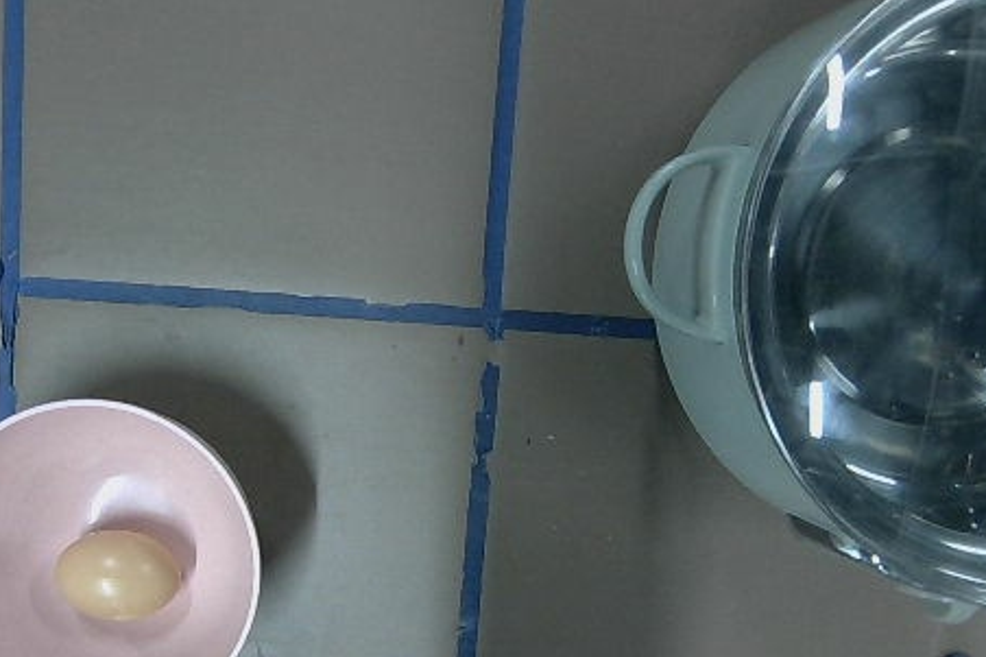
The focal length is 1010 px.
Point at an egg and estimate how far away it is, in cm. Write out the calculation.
Location: (116, 572)
Edge pixels: (55, 576), (182, 576)
Size in pixels = 182 - 55 = 127 px
True size: about 6.0 cm
Depth = focal length * true size / size in pixels = 1010 * 6.0 / 127 = 47.7 cm
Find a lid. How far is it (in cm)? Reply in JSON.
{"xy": [928, 293], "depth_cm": 44.8}
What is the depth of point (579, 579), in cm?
51.0
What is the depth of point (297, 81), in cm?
48.7
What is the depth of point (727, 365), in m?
0.380
